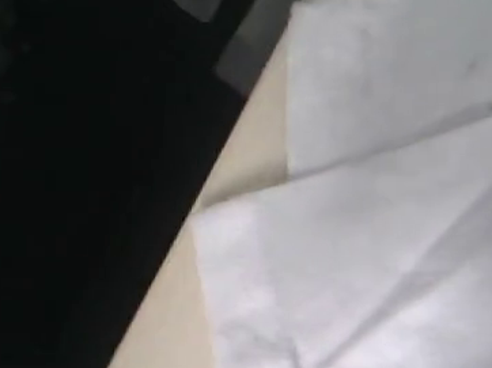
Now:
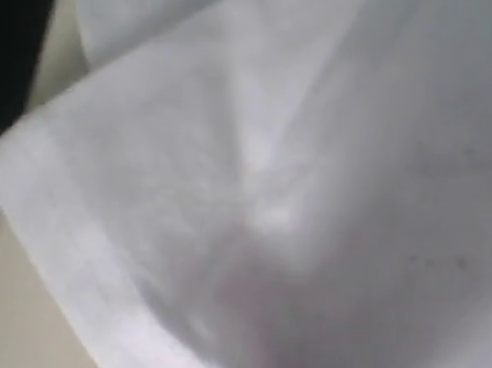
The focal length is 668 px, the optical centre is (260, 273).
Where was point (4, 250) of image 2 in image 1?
[124, 356]
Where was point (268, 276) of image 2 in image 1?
out of view
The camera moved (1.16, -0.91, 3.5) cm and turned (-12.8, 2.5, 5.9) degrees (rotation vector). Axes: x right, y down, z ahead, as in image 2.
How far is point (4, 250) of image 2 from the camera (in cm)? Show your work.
Match in image 1: (124, 356)
Lens distortion: small
Corrected for the turn = (124, 356) rotated by (12.8, -2.5, -5.9) degrees = (96, 222)
Disparity in x = 96 − 4 = 92 px
Pixels from centre = 96 − 260 = -164 px
Depth = (focal length × move right − pixels from centre × move ahead) ÷ disparity = (668 × 1.16 − (-164) × 3.5) ÷ 92 = (774.88 − (-574)) ÷ 92 = 1348.88 ÷ 92 = 14.7 cm
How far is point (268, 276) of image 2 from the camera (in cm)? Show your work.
Match in image 1: out of view, so can't triangulate
Estimated depth ≈ 13.1 cm
